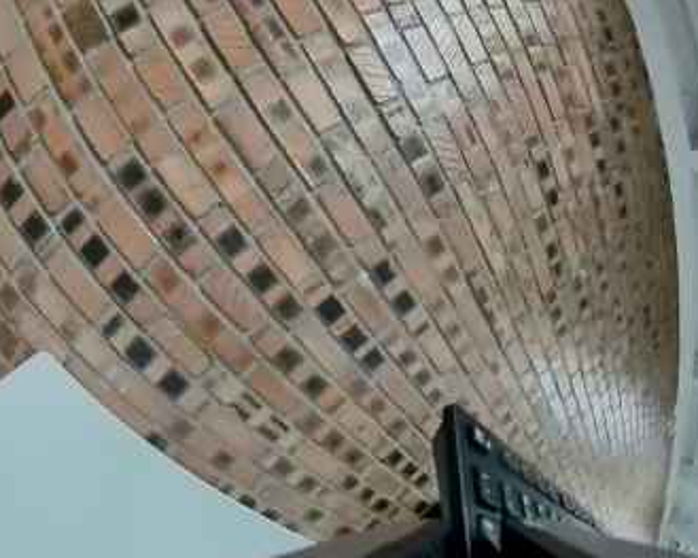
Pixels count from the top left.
Q1. Tell me how far into the scene the surface at (626,287) sits, measured from the camera.
A1. The surface at (626,287) appears at a camera distance of 0.836 metres.

Q2. depth check: the surface at (194,270) vs the surface at (450,308), which is farther
A2. Out of the surface at (194,270) and the surface at (450,308), the one further from the camera is the surface at (450,308).

Q3. Which has the larger depth value, the surface at (300,457) or the surface at (427,493)?
A3. Out of the surface at (300,457) and the surface at (427,493), the one further from the camera is the surface at (427,493).

Q4. How far are the surface at (626,287) and the surface at (194,270) from each other?
A4. As the crow flies, the surface at (626,287) to the surface at (194,270) is 1.209 metres.

Q5. distance camera the surface at (525,259)
A5. Measured from the camera, the surface at (525,259) is 0.703 metres away.

Q6. Find the distance between the surface at (408,412) and the camera.
A6. From where the picture was taken, the surface at (408,412) is about 0.670 metres away.

